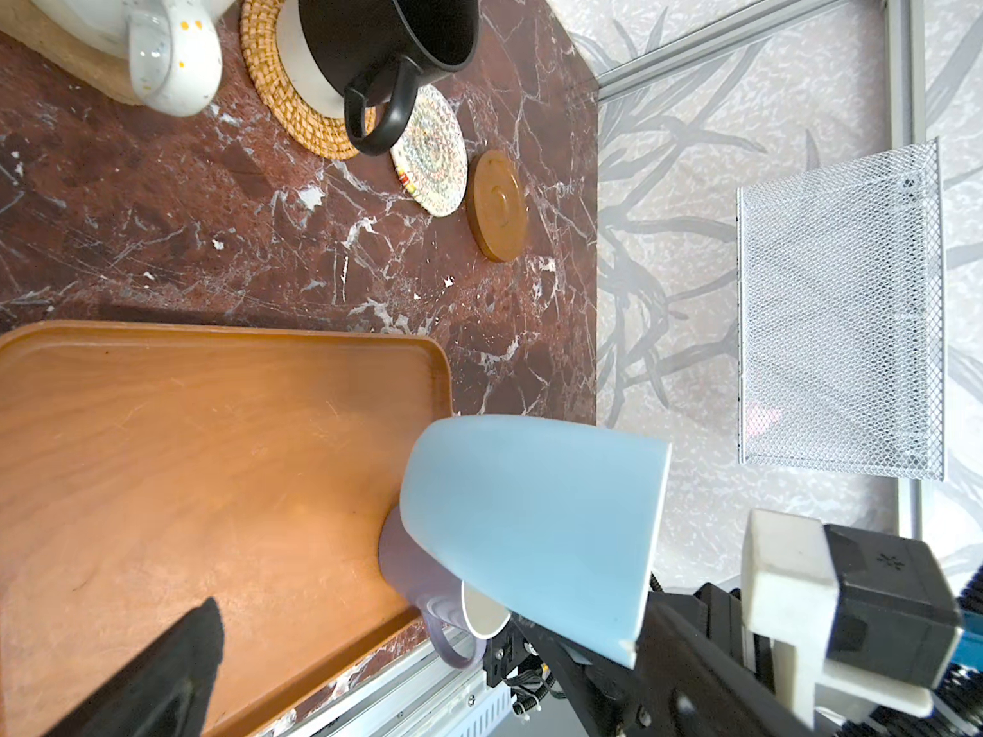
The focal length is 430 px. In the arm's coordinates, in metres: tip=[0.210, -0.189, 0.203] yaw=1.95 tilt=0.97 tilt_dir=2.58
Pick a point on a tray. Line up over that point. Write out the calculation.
Tray: pixel (180, 463)
Where the gripper would land: (130, 505)
Gap right in the picture ~ 0.023 m
Gap up in the picture ~ 0.017 m
Picture right, in the arm's axes = (cos(yaw), sin(yaw)) = (cos(1.95), sin(1.95)) = (-0.370, 0.929)
Picture up, in the arm's axes = (-sin(yaw), cos(yaw)) = (-0.929, -0.370)
Move = gap right * picture right + gap up * picture up = 0.023 * (-0.370, 0.929) + 0.017 * (-0.929, -0.370) = (-0.024, 0.015) m
Target = tip + move = (0.210, -0.189) + (-0.024, 0.015) = (0.186, -0.174) m
Length of the move = sqrt((-0.024)**2 + 0.015**2) = 0.028 m
Lined up before the move (within 0.02 m)? 0.028 >= 0.02, so no
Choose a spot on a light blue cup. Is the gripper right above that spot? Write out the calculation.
Light blue cup: pixel (531, 499)
Where the gripper would land: (130, 505)
Gap right in the picture ~ 0.078 m
Gap up in the picture ~ 0.013 m
Picture right, in the arm's axes = (cos(yaw), sin(yaw)) = (cos(1.95), sin(1.95)) = (-0.370, 0.929)
Picture up, in the arm's axes = (-sin(yaw), cos(yaw)) = (-0.929, -0.370)
Move = gap right * picture right + gap up * picture up = 0.078 * (-0.370, 0.929) + 0.013 * (-0.929, -0.370) = (-0.041, 0.068) m
Target = tip + move = (0.210, -0.189) + (-0.041, 0.068) = (0.169, -0.121) m
Length of the move = sqrt((-0.041)**2 + 0.068**2) = 0.079 m
Lined up (within 0.02 m)? 0.079 >= 0.02, so no
